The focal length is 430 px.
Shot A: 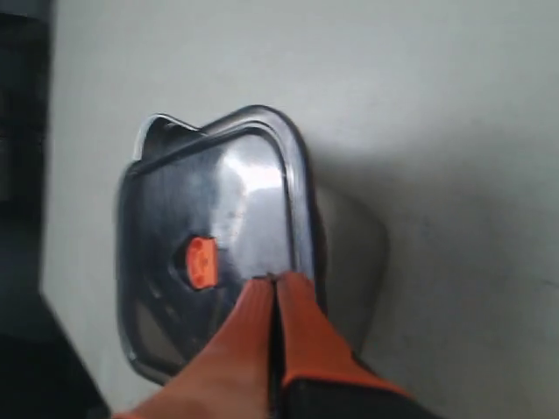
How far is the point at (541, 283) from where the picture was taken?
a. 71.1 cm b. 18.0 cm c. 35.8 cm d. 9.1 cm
b
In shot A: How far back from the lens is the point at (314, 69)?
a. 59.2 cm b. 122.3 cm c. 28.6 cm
c
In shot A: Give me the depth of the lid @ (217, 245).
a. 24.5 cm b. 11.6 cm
a
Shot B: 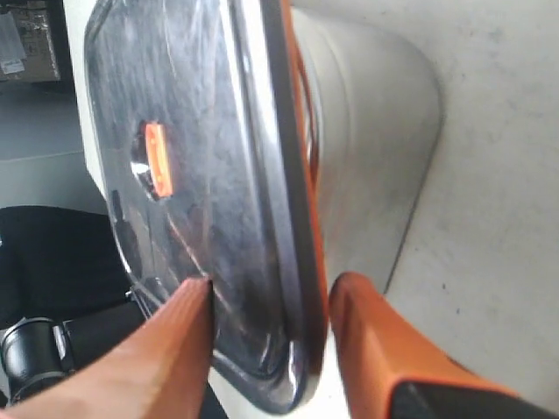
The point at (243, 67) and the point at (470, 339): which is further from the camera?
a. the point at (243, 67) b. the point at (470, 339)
b
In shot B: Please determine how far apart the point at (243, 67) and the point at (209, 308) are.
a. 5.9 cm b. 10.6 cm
a
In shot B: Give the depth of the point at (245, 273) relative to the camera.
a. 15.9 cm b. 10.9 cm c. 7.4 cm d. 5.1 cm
b
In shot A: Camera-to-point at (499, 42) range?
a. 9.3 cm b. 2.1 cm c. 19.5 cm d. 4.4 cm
c
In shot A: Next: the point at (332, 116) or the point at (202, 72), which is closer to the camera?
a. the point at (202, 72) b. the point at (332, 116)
b
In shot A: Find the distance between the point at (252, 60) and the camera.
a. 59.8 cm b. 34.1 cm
b
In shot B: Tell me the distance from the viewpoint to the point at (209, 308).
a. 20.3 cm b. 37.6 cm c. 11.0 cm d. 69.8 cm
c
